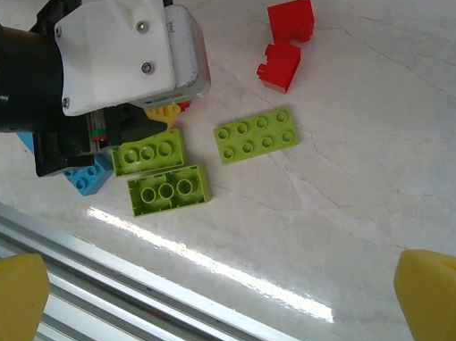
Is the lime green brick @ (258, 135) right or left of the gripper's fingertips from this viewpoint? Right
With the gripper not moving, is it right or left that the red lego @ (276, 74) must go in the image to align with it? Left
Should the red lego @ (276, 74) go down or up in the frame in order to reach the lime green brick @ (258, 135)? Down
